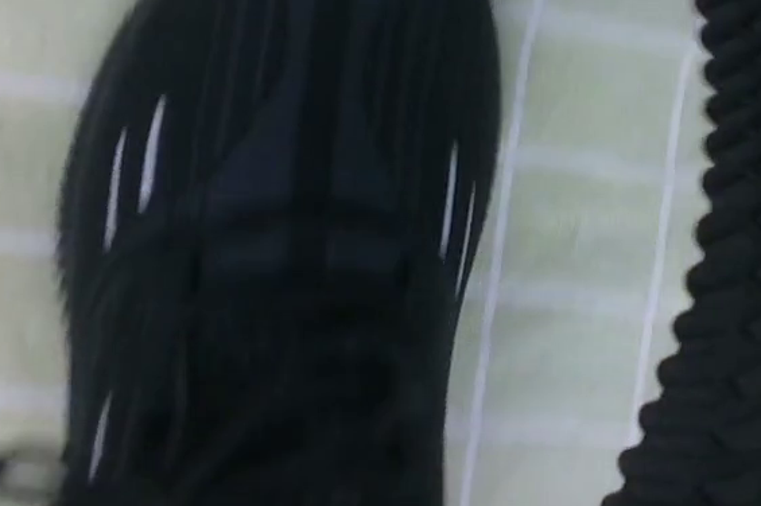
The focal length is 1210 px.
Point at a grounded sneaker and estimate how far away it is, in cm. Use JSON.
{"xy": [283, 256], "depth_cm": 25.6}
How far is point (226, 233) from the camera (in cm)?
25.6
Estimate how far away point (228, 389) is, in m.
0.242
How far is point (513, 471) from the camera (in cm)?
34.3
